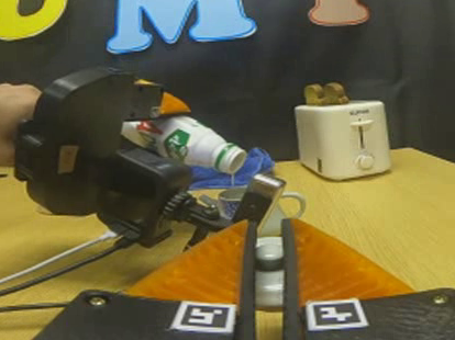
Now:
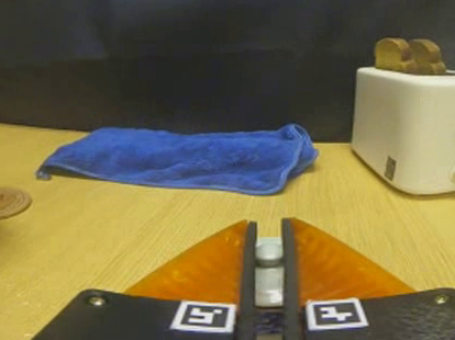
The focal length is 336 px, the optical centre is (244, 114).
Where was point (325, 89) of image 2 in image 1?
[275, 122]
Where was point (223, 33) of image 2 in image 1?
[201, 90]
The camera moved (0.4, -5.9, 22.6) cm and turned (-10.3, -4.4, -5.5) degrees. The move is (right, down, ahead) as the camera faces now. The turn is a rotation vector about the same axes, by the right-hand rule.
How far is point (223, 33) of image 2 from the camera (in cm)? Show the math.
In image 1: (201, 90)
Lens distortion: too large to triangulate
Estimated depth ≈ 50.4 cm
